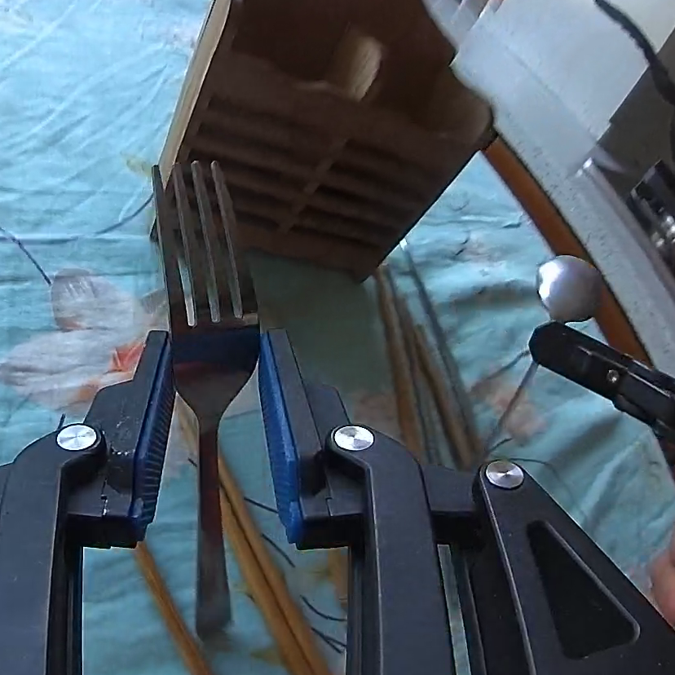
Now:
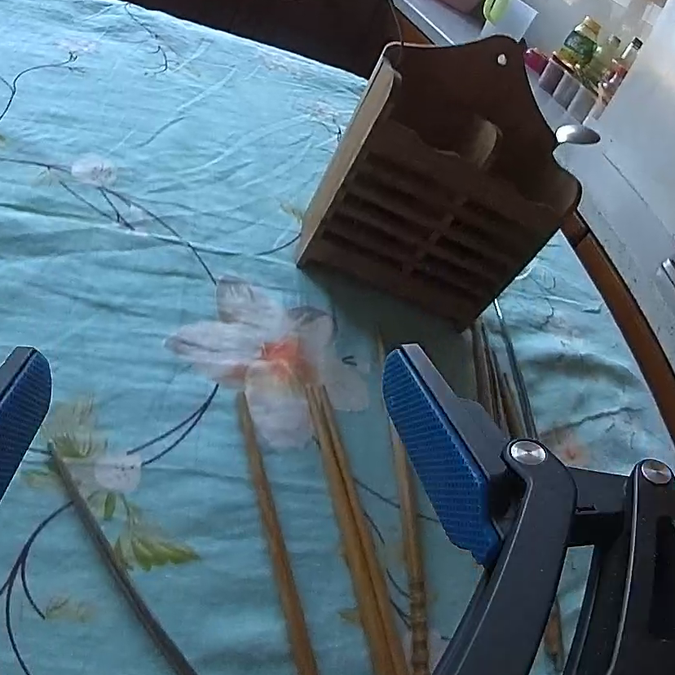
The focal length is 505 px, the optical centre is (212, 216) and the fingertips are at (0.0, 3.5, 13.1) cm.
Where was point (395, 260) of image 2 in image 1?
[269, 218]
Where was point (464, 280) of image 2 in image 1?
[356, 229]
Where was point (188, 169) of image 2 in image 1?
[13, 138]
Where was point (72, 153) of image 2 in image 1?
out of view
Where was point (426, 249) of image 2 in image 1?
[304, 201]
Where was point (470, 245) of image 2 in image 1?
[359, 191]
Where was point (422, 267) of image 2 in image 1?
[302, 222]
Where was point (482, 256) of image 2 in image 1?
[375, 201]
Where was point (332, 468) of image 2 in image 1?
[217, 492]
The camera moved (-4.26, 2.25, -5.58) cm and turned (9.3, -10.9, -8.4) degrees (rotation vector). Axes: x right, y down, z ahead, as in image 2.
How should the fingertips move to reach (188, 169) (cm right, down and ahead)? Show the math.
Same point in image 1: (13, 138)
Lens distortion: too large to triangulate
Depth ~ 37.0 cm
Right of the camera = (x - centre x) * depth / focal length = (188 - 212) * 37.0 / 505 = -1.8 cm
Down from the camera = (y - centre y) * depth / focal length = (169 - 216) * 37.0 / 505 = -3.4 cm
From the fingertips = (right, down, depth) - fingertips = (-1.8, -3.4, 37.0) - (0.0, 3.5, 13.1) = (-1.8, -6.9, 23.9) cm
Between the fingers? no
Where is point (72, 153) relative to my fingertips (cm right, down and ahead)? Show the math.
Same point in image 1: out of view, so can't triangulate
Depth ~ 33.7 cm
Right of the camera ~ -9.6 cm
Down from the camera ~ -4.3 cm
From the fingertips = (right, down, depth) - fingertips = (-9.6, -4.3, 33.7) - (0.0, 3.5, 13.1) = (-9.6, -7.8, 20.6) cm
Between the fingers? no
